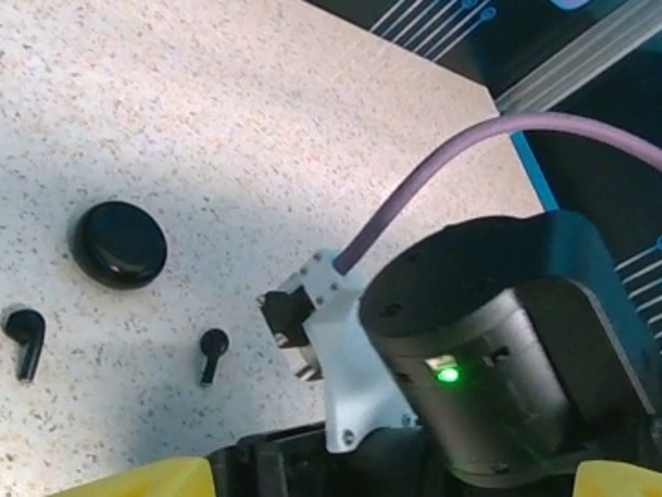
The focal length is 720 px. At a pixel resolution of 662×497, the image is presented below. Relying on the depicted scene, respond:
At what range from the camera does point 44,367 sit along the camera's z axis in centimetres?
33.4

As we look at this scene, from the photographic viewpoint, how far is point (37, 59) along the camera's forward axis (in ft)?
1.38

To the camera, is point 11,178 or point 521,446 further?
point 11,178

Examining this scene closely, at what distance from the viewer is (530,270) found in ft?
0.59

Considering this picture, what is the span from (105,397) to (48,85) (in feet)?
0.61

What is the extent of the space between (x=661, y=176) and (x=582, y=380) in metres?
0.71

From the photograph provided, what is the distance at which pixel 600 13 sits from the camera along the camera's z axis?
2.723 ft

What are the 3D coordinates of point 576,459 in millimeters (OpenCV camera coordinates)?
(68, 58, 194)

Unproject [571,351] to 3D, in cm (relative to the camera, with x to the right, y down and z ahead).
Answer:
(6.2, 2.7, 18.1)

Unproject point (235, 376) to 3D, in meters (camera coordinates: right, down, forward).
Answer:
(-0.052, 0.071, 0.404)

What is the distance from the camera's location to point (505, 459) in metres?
0.19

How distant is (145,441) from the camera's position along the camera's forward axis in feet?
1.14

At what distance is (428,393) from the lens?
19.1 centimetres

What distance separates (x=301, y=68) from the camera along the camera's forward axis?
2.025ft

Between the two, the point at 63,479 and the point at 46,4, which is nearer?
the point at 63,479

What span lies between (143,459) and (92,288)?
8.9cm

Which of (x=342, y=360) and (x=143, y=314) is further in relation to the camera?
(x=143, y=314)

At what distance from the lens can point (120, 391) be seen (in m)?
0.35

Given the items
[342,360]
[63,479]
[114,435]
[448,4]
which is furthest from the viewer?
[448,4]

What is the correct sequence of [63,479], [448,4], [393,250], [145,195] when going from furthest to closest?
[448,4] > [393,250] > [145,195] > [63,479]

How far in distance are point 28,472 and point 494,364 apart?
0.22 meters

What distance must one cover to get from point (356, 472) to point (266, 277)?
8.41 inches

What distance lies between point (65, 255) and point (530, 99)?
69.8 centimetres
